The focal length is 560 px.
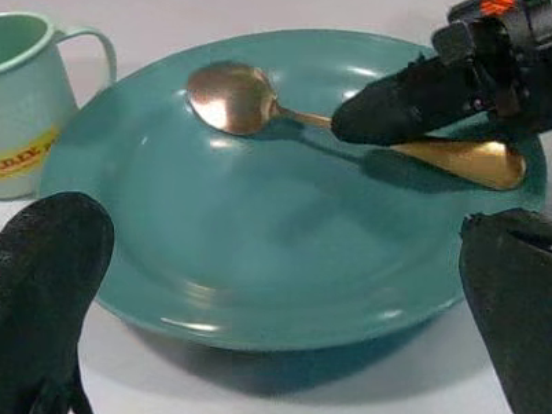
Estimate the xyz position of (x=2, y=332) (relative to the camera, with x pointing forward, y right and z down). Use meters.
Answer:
(0.062, -0.031, 0.014)

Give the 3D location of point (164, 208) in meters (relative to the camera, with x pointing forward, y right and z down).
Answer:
(0.268, -0.054, 0.001)

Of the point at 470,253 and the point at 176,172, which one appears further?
the point at 176,172

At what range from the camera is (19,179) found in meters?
0.29

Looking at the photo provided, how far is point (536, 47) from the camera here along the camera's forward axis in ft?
0.65

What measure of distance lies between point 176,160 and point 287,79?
83mm

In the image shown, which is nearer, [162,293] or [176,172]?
[162,293]

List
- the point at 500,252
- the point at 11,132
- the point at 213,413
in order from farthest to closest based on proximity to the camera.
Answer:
1. the point at 11,132
2. the point at 213,413
3. the point at 500,252

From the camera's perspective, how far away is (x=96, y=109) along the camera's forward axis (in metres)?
0.30

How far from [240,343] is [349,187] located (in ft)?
0.36

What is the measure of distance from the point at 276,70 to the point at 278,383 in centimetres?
18.8

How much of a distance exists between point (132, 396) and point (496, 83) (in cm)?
17.2

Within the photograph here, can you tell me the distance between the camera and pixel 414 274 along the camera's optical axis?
0.22 meters

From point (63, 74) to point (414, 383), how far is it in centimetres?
22.3

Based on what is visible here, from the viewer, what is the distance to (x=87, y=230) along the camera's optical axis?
88 mm

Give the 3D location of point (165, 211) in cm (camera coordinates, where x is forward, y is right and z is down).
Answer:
(26.7, -5.3, 0.2)

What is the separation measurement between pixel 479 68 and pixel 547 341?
14.5cm

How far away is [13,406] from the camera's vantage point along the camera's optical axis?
0.07 meters

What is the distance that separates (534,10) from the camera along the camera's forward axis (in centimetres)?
19.7

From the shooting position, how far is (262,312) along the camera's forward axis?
209 millimetres

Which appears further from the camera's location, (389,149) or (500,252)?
(389,149)

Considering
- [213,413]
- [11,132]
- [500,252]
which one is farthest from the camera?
[11,132]

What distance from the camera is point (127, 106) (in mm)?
307
